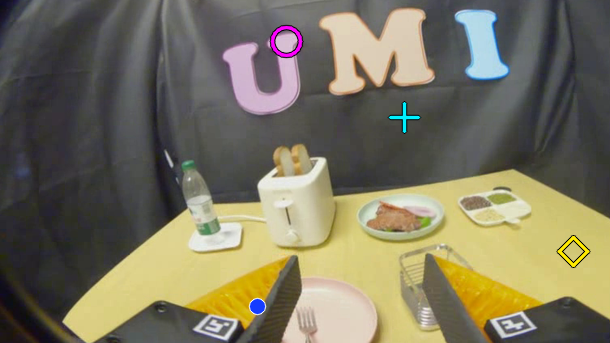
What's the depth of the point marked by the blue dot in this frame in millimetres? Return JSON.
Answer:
{"value_mm": 96}
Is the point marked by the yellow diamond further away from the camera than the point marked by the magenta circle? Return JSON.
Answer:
{"value": false}
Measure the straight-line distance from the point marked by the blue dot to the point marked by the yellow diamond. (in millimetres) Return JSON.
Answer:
{"value_mm": 548}
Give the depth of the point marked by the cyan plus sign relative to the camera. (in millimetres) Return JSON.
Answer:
{"value_mm": 807}
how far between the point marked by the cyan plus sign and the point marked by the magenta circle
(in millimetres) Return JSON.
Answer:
{"value_mm": 511}
